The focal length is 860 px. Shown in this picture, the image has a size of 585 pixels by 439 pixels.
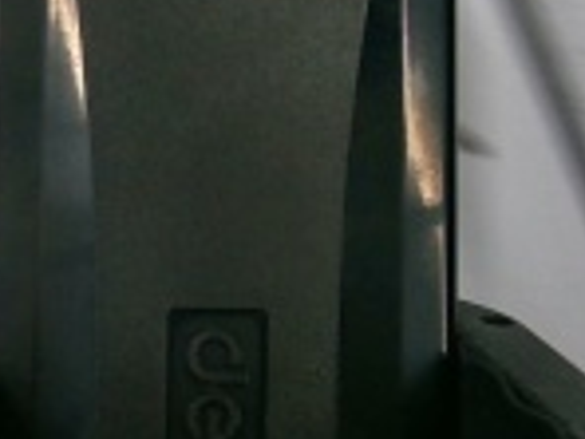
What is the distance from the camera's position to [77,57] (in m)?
0.08

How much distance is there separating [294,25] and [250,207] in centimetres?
1.7

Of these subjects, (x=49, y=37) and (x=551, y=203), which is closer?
(x=49, y=37)

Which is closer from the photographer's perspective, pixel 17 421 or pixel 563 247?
pixel 17 421

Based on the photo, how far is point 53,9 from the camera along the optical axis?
0.08 metres

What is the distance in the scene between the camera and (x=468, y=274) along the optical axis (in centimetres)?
12.2

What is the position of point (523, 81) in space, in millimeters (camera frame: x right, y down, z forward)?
(30, -18, 128)

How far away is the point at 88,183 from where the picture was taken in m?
0.08

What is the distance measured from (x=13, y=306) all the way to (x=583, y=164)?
0.277 feet

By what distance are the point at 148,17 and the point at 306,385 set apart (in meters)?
0.04

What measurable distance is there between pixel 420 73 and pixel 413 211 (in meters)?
0.01

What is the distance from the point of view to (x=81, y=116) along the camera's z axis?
0.08 metres

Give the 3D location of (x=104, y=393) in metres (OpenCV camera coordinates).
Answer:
(-0.017, 0.015, 0.074)

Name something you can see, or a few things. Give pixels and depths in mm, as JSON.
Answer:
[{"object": "black board eraser", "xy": [211, 211], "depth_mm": 78}]

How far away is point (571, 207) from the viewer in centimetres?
12.7

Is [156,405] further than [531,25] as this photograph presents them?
No

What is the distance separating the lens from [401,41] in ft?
0.28

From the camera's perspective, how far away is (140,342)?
0.07m
